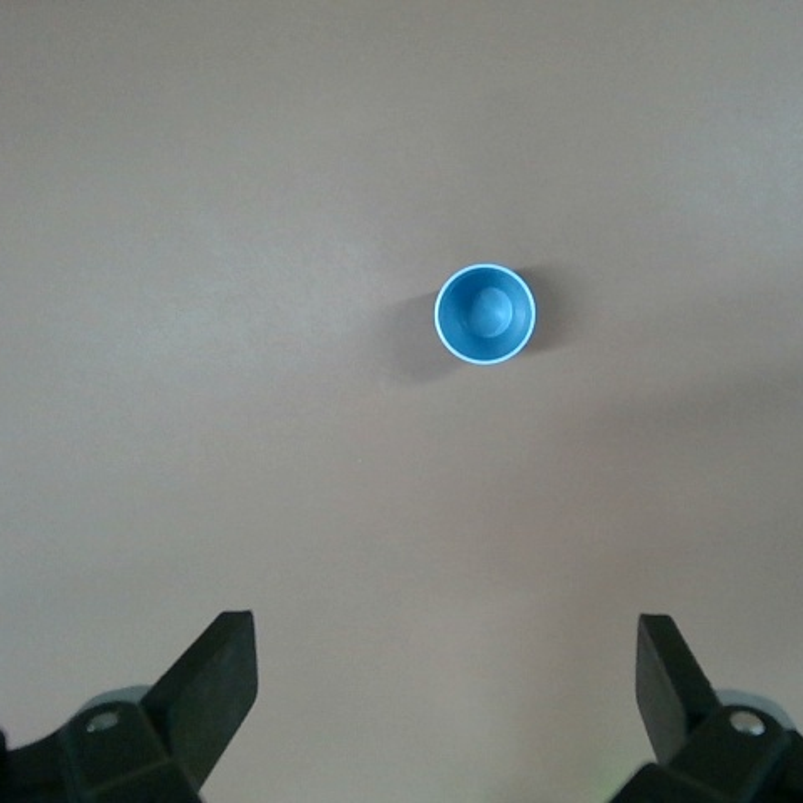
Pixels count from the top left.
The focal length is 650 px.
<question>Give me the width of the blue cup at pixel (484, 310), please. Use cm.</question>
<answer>8.7cm</answer>
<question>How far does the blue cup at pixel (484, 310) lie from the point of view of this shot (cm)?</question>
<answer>60.1cm</answer>
